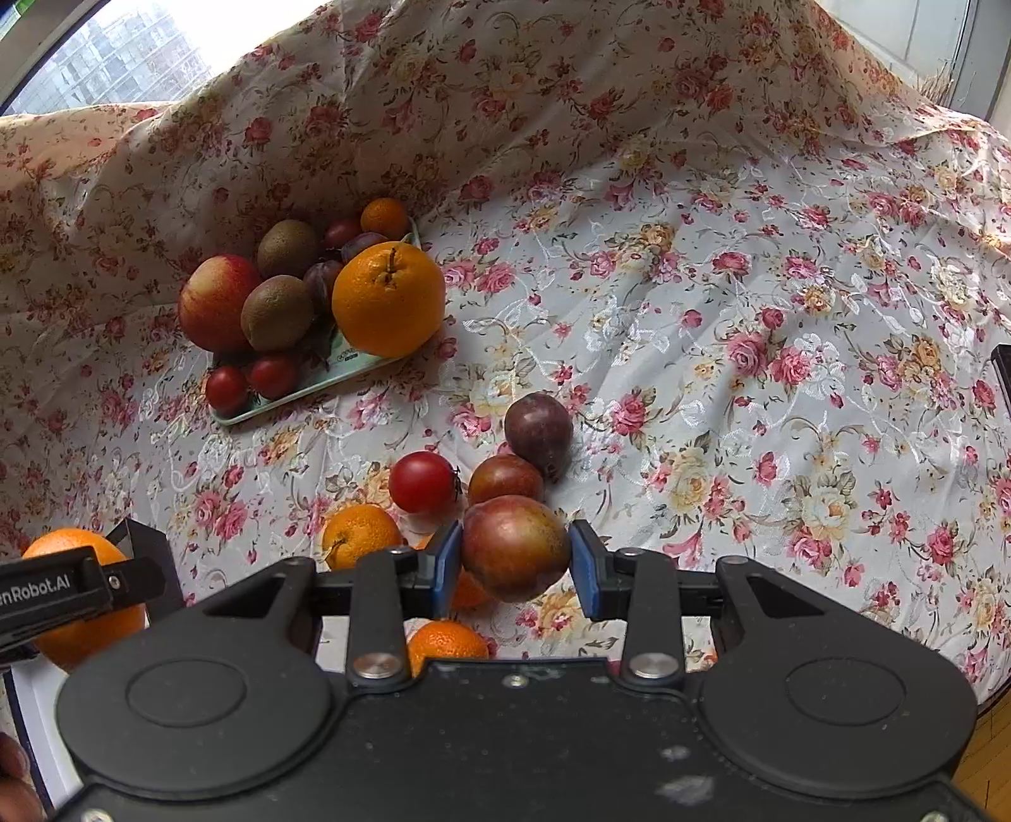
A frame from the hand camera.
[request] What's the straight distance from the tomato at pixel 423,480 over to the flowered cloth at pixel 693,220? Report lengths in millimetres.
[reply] 257
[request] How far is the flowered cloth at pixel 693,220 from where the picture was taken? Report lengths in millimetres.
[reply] 305
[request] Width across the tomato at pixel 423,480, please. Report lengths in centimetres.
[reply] 3.6
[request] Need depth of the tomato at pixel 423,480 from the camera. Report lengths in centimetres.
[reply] 22.5
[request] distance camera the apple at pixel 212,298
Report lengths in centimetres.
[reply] 26.2
